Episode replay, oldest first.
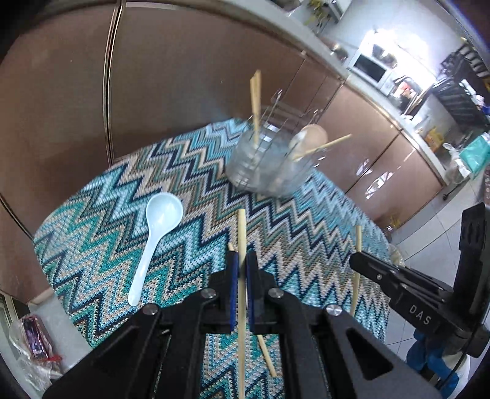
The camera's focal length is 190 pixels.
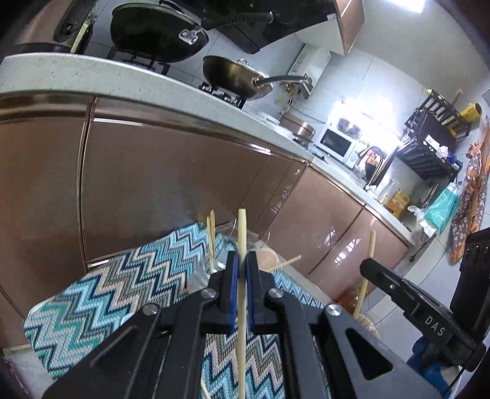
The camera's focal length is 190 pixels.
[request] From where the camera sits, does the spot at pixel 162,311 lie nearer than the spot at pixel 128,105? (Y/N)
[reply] Y
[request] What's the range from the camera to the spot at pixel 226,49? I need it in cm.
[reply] 75.1cm
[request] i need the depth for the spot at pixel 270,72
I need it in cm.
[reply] 112.0cm
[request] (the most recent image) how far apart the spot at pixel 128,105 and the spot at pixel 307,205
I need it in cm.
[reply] 114.4cm
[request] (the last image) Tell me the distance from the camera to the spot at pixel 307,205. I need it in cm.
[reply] 117.9cm
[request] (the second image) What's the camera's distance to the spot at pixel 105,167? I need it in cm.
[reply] 23.1cm
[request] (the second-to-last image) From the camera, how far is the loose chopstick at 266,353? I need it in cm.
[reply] 17.5cm
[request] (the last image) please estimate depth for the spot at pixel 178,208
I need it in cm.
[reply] 45.0cm
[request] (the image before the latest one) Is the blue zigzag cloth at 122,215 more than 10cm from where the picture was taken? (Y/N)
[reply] Y
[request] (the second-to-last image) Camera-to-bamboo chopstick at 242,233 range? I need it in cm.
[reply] 13.2cm
